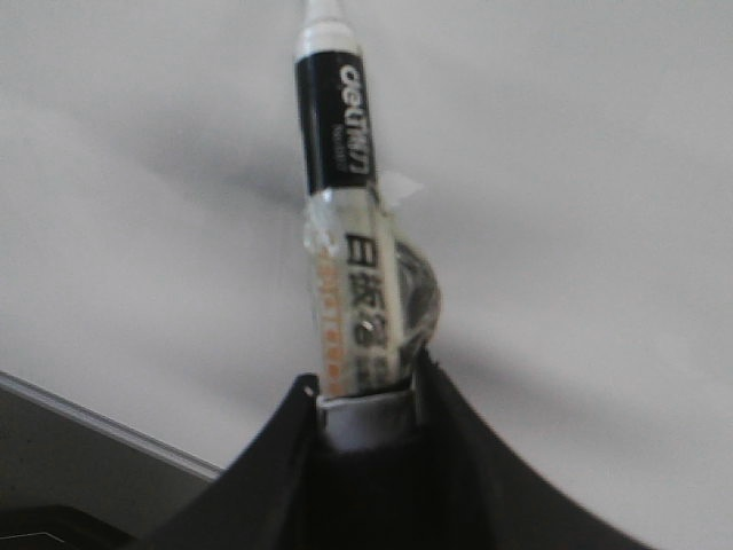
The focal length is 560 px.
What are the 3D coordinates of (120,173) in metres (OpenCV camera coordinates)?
(-0.083, -0.030, 0.195)

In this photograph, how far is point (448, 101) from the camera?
0.493 feet

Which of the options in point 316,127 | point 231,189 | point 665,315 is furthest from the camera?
point 231,189

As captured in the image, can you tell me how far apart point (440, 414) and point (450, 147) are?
0.088 metres

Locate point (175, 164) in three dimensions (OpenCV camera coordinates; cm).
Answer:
(-6.1, -3.2, 18.6)

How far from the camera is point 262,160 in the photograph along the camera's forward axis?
0.175m

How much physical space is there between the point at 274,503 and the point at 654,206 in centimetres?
12.7

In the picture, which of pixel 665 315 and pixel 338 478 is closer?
pixel 338 478

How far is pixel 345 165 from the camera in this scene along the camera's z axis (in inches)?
4.44

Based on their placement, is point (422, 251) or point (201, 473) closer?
point (422, 251)

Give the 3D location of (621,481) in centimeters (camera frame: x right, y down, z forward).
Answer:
(9.5, 8.1, 20.9)

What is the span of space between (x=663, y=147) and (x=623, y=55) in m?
0.026

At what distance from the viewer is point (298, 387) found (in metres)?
0.106

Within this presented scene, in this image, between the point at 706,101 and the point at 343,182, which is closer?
the point at 343,182

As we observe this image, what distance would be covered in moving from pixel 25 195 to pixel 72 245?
24 mm

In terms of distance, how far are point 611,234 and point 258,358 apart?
0.141 meters

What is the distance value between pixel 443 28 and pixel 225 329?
0.141m

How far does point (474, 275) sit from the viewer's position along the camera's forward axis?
179 mm

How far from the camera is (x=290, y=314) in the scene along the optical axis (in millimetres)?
210

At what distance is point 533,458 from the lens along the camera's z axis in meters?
0.219

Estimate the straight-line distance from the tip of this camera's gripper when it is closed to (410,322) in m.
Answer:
0.054

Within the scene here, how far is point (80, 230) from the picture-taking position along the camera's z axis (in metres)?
0.215

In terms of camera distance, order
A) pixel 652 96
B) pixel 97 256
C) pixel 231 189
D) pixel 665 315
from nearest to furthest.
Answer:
pixel 652 96 → pixel 665 315 → pixel 231 189 → pixel 97 256

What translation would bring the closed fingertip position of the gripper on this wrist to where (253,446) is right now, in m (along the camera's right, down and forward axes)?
(-0.020, -0.004, -0.030)

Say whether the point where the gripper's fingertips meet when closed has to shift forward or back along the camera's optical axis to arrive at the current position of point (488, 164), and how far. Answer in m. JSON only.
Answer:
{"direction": "forward", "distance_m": 0.041}

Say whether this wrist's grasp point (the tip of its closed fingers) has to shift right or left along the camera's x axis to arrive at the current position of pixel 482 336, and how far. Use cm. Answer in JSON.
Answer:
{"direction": "right", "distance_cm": 3.7}

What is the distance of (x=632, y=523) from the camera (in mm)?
223
